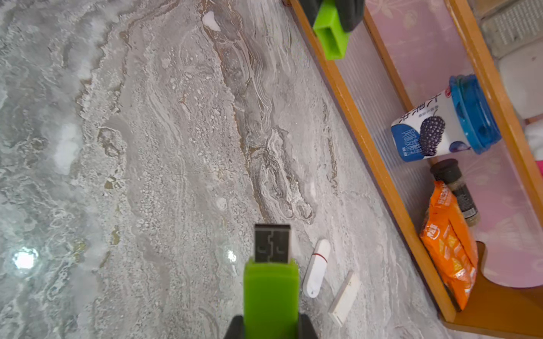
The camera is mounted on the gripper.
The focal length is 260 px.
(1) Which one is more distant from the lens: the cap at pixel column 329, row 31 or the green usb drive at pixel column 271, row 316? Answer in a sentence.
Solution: For the cap at pixel column 329, row 31 versus the green usb drive at pixel column 271, row 316, the deeper object is the cap.
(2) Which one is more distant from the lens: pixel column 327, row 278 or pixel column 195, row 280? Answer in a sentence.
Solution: For pixel column 327, row 278 versus pixel column 195, row 280, the deeper object is pixel column 327, row 278.
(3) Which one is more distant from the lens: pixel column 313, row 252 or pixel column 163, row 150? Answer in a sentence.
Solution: For pixel column 313, row 252 versus pixel column 163, row 150, the deeper object is pixel column 313, row 252.
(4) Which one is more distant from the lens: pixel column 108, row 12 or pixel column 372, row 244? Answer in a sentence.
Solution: For pixel column 108, row 12 versus pixel column 372, row 244, the deeper object is pixel column 372, row 244.
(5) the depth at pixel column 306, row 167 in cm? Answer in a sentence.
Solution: Pixel column 306, row 167 lies at roughly 29.8 centimetres from the camera.
